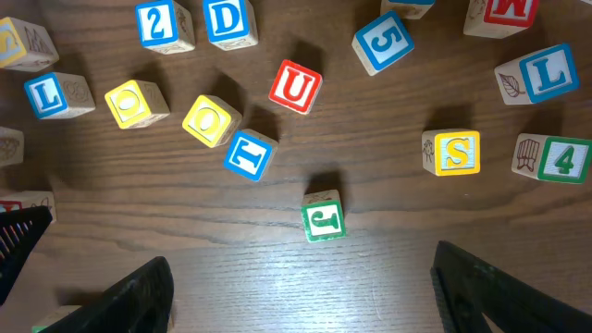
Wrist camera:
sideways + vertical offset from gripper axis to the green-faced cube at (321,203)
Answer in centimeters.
2.0 centimeters right, then 4.9 centimeters down

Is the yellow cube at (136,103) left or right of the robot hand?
Left

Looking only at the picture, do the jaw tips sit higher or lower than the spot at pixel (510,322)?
Higher

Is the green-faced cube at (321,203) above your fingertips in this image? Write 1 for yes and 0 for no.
1

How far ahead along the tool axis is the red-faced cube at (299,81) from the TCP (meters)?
0.145 meters

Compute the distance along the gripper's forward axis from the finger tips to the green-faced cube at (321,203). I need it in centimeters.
12.1 centimeters

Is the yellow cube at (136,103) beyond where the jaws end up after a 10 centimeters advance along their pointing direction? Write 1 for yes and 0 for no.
1

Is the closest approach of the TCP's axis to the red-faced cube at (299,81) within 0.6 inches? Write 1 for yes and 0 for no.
0

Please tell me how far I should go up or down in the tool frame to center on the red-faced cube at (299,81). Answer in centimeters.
3.7 centimeters up

